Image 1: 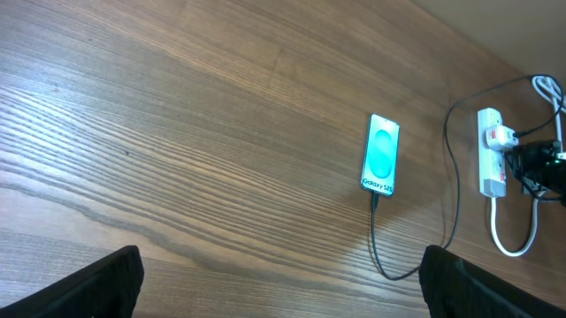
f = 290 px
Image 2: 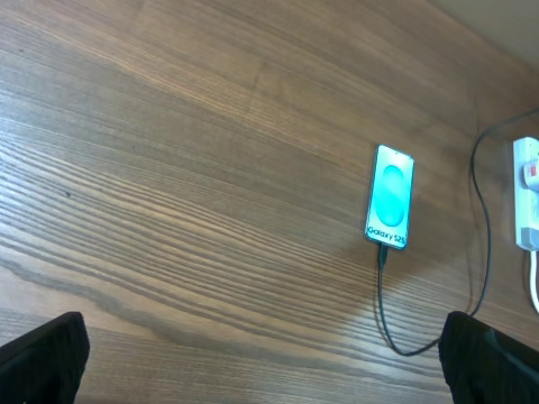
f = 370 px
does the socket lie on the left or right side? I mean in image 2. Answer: right
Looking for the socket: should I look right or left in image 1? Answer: right
